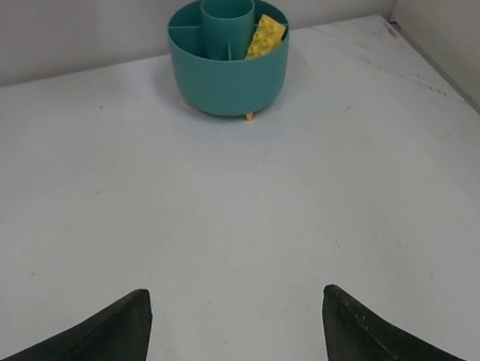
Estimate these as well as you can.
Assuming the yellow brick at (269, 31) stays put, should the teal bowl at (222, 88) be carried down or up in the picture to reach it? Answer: Up.
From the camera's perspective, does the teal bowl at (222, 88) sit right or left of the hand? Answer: Left.
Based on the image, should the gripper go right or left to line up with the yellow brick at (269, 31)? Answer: Right.
